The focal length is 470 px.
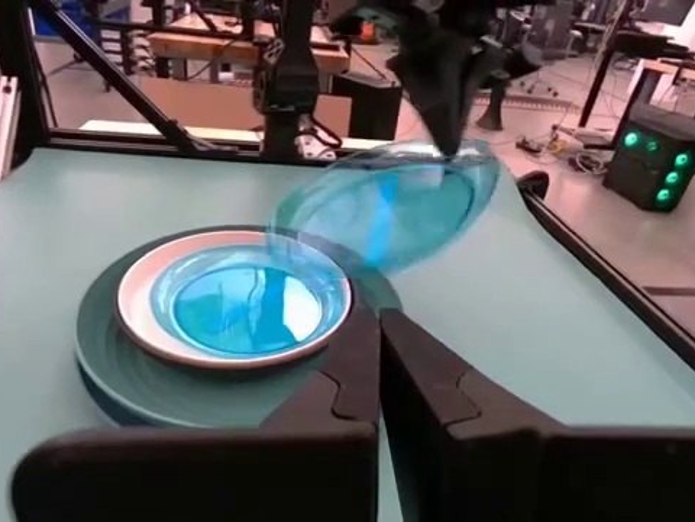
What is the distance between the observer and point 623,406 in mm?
378

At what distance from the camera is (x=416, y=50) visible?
12.83 inches

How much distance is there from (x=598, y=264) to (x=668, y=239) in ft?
9.10

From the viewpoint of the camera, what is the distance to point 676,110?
144.76 inches

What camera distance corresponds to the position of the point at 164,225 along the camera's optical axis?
1.736 feet

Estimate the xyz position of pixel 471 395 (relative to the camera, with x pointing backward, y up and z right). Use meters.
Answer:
(-0.066, -0.019, 0.017)

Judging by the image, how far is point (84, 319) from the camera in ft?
1.09

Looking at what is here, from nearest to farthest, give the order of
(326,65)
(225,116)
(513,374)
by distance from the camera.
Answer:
(513,374)
(225,116)
(326,65)

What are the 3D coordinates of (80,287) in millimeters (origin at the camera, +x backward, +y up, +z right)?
(-414, -24, -243)

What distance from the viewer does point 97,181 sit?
601 millimetres

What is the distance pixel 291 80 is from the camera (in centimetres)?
64.8

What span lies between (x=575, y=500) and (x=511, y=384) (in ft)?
1.23

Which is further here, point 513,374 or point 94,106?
point 94,106

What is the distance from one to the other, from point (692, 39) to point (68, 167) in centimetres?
420.9

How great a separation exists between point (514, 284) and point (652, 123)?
11.320 ft

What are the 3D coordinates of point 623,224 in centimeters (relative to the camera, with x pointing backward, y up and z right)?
(-296.0, 23.0, 170.2)

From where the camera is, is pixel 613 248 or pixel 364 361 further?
pixel 613 248

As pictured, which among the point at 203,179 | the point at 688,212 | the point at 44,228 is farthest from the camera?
the point at 688,212

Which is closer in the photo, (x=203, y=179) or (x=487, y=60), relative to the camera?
(x=487, y=60)

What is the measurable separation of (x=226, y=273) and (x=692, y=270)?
2.88m

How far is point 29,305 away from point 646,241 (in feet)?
10.22

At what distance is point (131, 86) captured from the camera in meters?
0.67

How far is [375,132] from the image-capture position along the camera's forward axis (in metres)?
2.59
